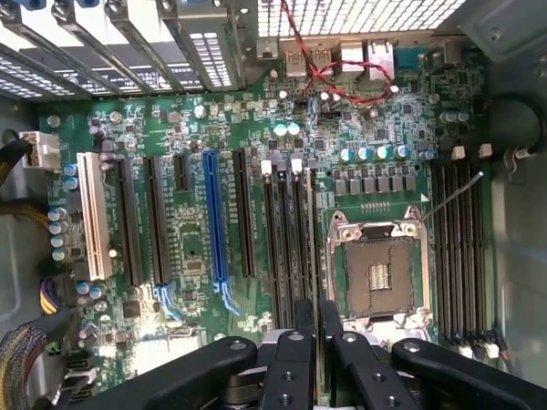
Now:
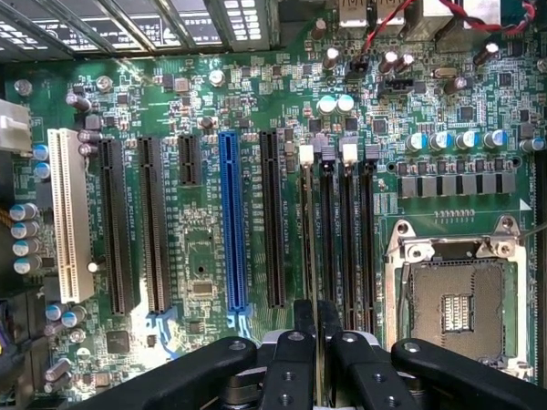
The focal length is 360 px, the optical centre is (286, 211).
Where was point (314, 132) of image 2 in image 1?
[272, 149]
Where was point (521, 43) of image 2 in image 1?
[417, 83]
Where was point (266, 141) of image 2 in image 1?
[237, 158]
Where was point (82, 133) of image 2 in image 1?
[101, 155]
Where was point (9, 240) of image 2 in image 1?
[46, 236]
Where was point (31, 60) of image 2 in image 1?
[58, 100]
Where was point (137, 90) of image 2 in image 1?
[140, 122]
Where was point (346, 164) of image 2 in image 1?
[295, 173]
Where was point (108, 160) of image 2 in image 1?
[122, 174]
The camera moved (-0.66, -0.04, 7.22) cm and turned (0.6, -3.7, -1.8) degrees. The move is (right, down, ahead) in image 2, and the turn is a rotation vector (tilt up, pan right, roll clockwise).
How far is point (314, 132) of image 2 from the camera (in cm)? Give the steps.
Match in image 1: (272, 149)
Lens distortion: small
Without the rotation = (272, 149) rotated by (-0.6, 3.7, 1.8) degrees = (297, 153)
Shift in y = 153 - 132 = 21 px
Pixels from centre = 153 - 211 = -58 px
Depth = (focal length * move down - pixels from centre * move ahead) / shift = (360 * (-0.04) - (-58) * 7.22) / 21 = (-14.4 - (-418.76)) / 21 = 404.36 / 21 = 19.3 cm
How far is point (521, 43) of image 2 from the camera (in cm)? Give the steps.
Match in image 1: (417, 83)
Lens distortion: small
Without the rotation = (417, 83) rotated by (-0.6, 3.7, 1.8) degrees = (447, 89)
Shift in x = 447 - 521 = -74 px
Pixels from centre = 447 - 286 = 161 px
Depth = (focal length * move right - pixels from centre * move ahead) / shift = (360 * (-0.66) - 161 * 7.22) / (-74) = (-237.6 - 1162.42) / (-74) = -1400.02 / (-74) = 18.9 cm
